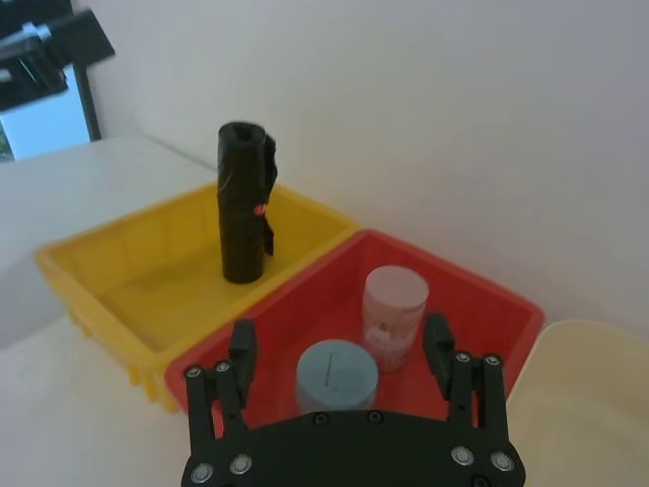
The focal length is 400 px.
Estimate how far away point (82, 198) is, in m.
0.53
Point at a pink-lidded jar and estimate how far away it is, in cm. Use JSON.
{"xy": [395, 296], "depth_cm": 30.2}
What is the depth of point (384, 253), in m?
0.39
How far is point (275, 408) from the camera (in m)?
0.31
